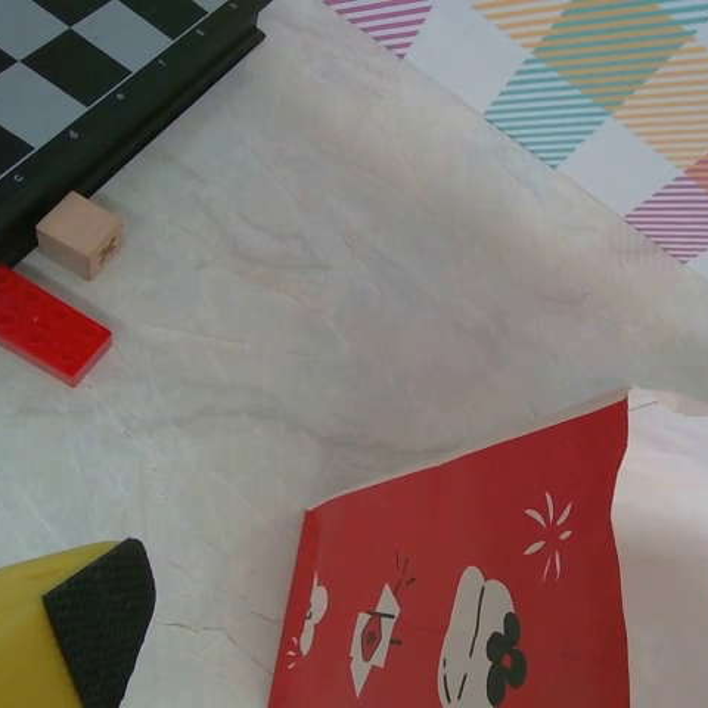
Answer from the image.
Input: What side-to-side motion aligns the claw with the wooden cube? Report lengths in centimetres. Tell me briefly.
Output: For the wooden cube: 18.8 centimetres left.
